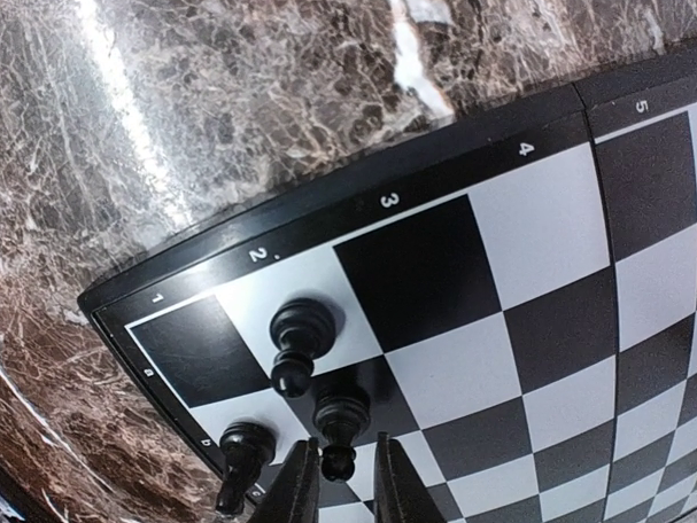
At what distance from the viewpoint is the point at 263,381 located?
0.336 feet

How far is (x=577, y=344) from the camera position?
0.095m

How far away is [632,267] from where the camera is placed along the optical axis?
0.085m

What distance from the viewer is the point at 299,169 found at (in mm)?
95

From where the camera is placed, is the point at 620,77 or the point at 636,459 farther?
the point at 636,459

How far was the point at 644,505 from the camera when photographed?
0.458 feet

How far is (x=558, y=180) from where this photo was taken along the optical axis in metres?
0.078

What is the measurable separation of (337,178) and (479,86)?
42 millimetres

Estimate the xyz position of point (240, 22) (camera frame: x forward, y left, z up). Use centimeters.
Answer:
(8.0, 2.6, 5.8)

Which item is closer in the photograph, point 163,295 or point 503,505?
point 163,295

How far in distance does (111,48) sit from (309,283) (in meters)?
0.083

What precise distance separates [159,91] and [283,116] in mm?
34

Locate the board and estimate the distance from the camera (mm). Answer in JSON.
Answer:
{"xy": [540, 244], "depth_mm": 84}

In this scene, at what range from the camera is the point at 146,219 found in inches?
4.02

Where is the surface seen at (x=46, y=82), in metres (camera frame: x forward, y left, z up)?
(0.085, 0.090, 0.053)

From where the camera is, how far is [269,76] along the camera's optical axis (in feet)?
0.282

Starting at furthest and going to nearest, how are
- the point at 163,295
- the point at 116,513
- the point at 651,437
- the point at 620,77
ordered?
1. the point at 116,513
2. the point at 651,437
3. the point at 163,295
4. the point at 620,77

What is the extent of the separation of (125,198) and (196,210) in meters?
0.023
